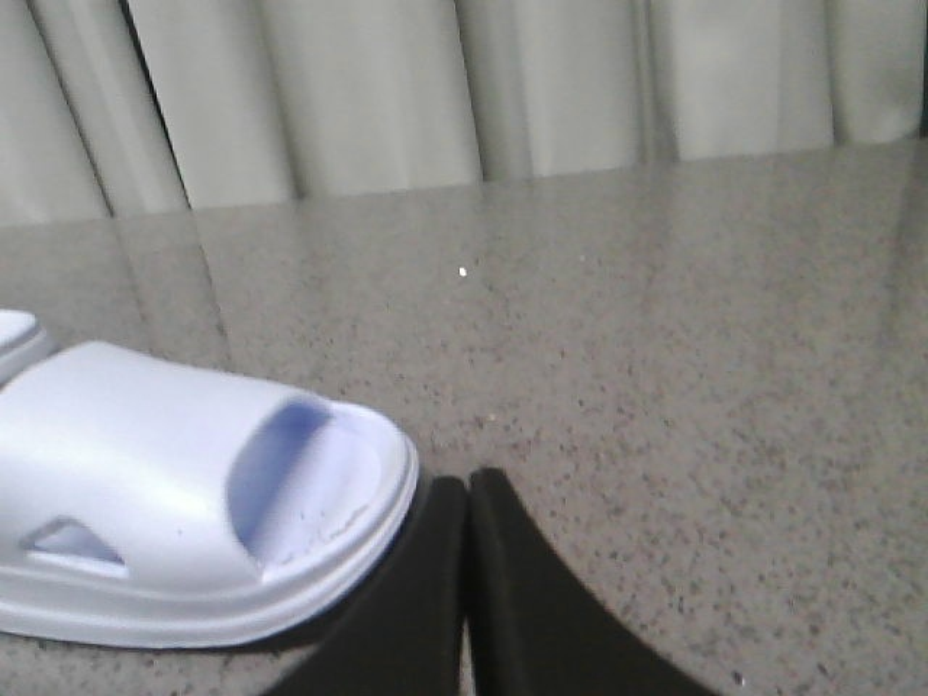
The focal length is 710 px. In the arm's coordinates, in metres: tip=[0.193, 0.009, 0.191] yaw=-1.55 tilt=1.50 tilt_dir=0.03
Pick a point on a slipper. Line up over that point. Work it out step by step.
Slipper: pixel (189, 506)
Going straight down, the gripper lands: below the picture
Gap right in the picture ≈ -0.081 m
Gap up in the picture ≈ 0.066 m
Picture right, in the arm's axes = (cos(yaw), sin(yaw)) = (cos(-1.55), sin(-1.55)) = (0.021, -1.000)
Picture up, in the arm's axes = (-sin(yaw), cos(yaw)) = (1.000, 0.021)
Move = gap right × picture right + gap up × picture up = -0.081 × (0.021, -1.000) + 0.066 × (1.000, 0.021) = (0.064, 0.082) m
Target = tip + move = (0.193, 0.009) + (0.064, 0.082) = (0.257, 0.091) m
Distance to move = √(0.064² + 0.082²) = 0.104 m
Lined up before the move (within 0.02 m)? 0.104 ≥ 0.02, so no
